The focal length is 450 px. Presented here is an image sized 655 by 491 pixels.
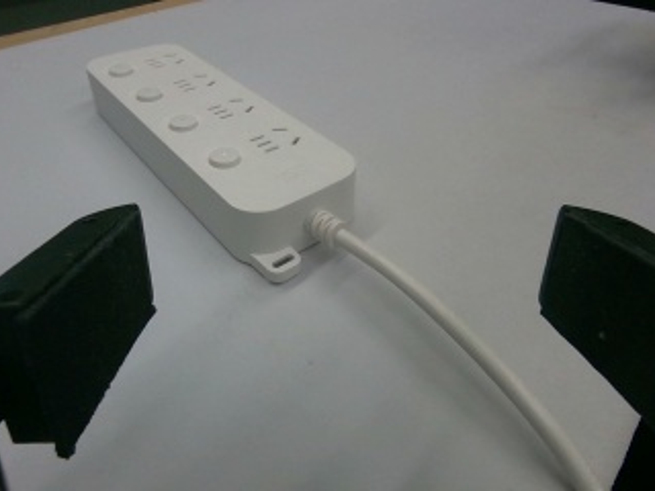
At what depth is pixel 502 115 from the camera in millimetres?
322

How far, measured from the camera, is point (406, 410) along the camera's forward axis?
0.505 ft

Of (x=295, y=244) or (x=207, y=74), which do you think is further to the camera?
(x=207, y=74)

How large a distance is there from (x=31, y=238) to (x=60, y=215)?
19mm

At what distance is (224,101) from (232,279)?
0.383ft

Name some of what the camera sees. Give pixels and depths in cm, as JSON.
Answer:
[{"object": "white power strip", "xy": [217, 138], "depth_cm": 22.5}]

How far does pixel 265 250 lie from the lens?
19.5 centimetres

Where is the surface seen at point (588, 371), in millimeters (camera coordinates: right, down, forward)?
(97, 47, 168)

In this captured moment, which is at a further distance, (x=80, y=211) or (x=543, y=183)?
(x=543, y=183)

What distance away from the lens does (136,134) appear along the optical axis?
0.25m

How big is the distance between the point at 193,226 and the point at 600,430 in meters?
0.19

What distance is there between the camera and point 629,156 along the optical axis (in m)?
0.28

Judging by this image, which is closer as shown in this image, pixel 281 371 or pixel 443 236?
pixel 281 371

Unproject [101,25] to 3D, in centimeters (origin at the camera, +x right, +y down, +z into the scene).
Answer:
(-23.6, -22.9, 45.2)

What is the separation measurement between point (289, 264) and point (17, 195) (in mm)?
160

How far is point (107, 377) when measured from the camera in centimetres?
7.8

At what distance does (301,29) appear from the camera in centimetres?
45.2

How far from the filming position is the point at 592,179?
264 mm
